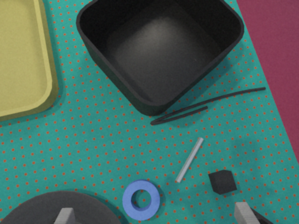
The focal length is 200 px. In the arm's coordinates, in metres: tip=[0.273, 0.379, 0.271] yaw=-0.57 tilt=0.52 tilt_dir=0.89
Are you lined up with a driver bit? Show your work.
Driver bit: pixel (189, 160)
Going straight down, the gripper lands at: (144, 174)
Error right in the image ≈ 0.076 m
Error up in the image ≈ 0.019 m
Image right, in the arm's axes = (cos(yaw), sin(yaw)) = (cos(-0.57), sin(-0.57)) = (0.842, -0.540)
Image up, in the arm's axes = (-sin(yaw), cos(yaw)) = (0.540, 0.842)
Move = error right * image right + error up * image up = 0.076 * (0.842, -0.540) + 0.019 * (0.540, 0.842) = (0.074, -0.025) m
New position = tip + move = (0.273, 0.379) + (0.074, -0.025) = (0.347, 0.354) m
Length of the move = sqrt(0.074^2 + (-0.025)^2) = 0.078 m
Lined up (within 0.02 m)? 0.078 >= 0.02, so no
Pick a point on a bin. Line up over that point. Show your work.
Bin: pixel (158, 45)
Going straight down, the gripper lands at: (144, 174)
Error right in the image ≈ 0.034 m
Error up in the image ≈ 0.233 m
Image right, in the arm's axes = (cos(yaw), sin(yaw)) = (cos(-0.57), sin(-0.57)) = (0.842, -0.540)
Image up, in the arm's axes = (-sin(yaw), cos(yaw)) = (0.540, 0.842)
Move = error right * image right + error up * image up = 0.034 * (0.842, -0.540) + 0.233 * (0.540, 0.842) = (0.154, 0.178) m
New position = tip + move = (0.273, 0.379) + (0.154, 0.178) = (0.427, 0.557) m
Length of the move = sqrt(0.154^2 + 0.178^2) = 0.235 m
Lined up before moving (within 0.02 m)? 0.235 >= 0.02, so no
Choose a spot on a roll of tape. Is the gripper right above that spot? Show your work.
Roll of tape: pixel (147, 209)
Going straight down, the gripper lands at: (144, 174)
Error right in the image ≈ 0.003 m
Error up in the image ≈ -0.051 m
Image right, in the arm's axes = (cos(yaw), sin(yaw)) = (cos(-0.57), sin(-0.57)) = (0.842, -0.540)
Image up, in the arm's axes = (-sin(yaw), cos(yaw)) = (0.540, 0.842)
Move = error right * image right + error up * image up = 0.003 * (0.842, -0.540) + (-0.051) * (0.540, 0.842) = (-0.025, -0.045) m
New position = tip + move = (0.273, 0.379) + (-0.025, -0.045) = (0.248, 0.334) m
Length of the move = sqrt((-0.025)^2 + (-0.045)^2) = 0.051 m
Lined up (within 0.02 m)? 0.051 >= 0.02, so no
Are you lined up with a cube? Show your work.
Cube: pixel (222, 181)
Going straight down, the gripper lands at: (144, 174)
Error right in the image ≈ 0.121 m
Error up in the image ≈ -0.014 m
Image right, in the arm's axes = (cos(yaw), sin(yaw)) = (cos(-0.57), sin(-0.57)) = (0.842, -0.540)
Image up, in the arm's axes = (-sin(yaw), cos(yaw)) = (0.540, 0.842)
Move = error right * image right + error up * image up = 0.121 * (0.842, -0.540) + (-0.014) * (0.540, 0.842) = (0.094, -0.077) m
New position = tip + move = (0.273, 0.379) + (0.094, -0.077) = (0.367, 0.302) m
Length of the move = sqrt(0.094^2 + (-0.077)^2) = 0.122 m
Lined up (within 0.02 m)? 0.122 >= 0.02, so no
